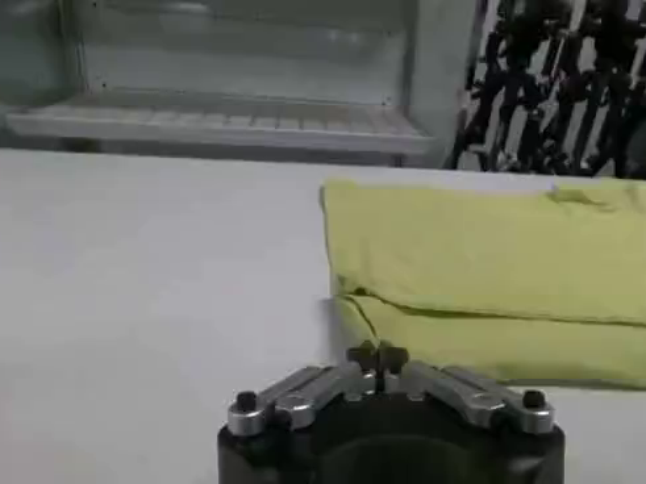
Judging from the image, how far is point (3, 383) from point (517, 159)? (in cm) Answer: about 111.1 cm
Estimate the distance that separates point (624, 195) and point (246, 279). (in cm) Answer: about 48.4 cm
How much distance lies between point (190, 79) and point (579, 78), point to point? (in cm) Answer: about 104.2 cm
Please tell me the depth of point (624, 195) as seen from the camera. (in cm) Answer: about 51.5 cm
